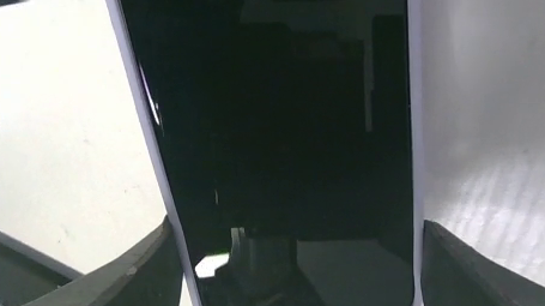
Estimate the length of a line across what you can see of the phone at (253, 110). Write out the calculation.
True size ≈ 7.1 cm
Opposite edges: (138, 112), (413, 108)
Size in pixels = √((413 − 138)² + (112 − 108)²) = 275 px
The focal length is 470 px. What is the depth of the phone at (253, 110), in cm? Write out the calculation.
Depth = focal length × true size / size in pixels = 470 × 7.1 / 275 = 12.1 cm
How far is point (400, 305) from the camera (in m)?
0.144
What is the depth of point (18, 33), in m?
0.209
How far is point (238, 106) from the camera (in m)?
0.120
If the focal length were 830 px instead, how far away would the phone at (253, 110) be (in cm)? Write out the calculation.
Depth = focal length × true size / size in pixels = 830 × 7.1 / 275 = 21.4 cm
